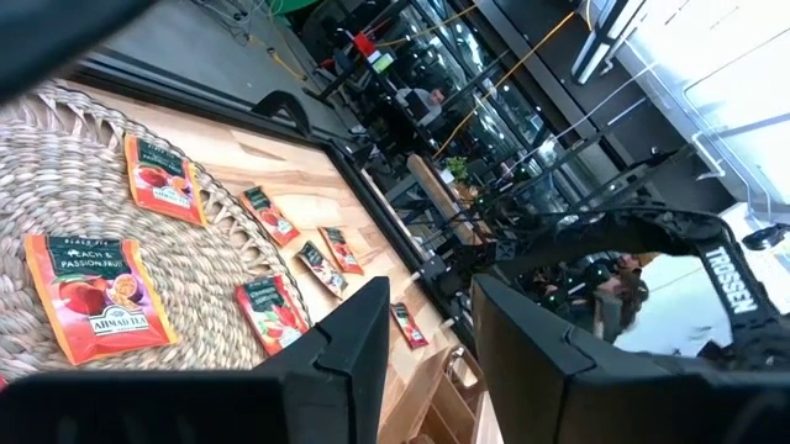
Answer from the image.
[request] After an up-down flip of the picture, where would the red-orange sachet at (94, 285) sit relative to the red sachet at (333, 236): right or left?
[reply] Left.
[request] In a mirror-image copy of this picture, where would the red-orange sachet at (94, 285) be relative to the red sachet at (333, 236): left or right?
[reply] Right.
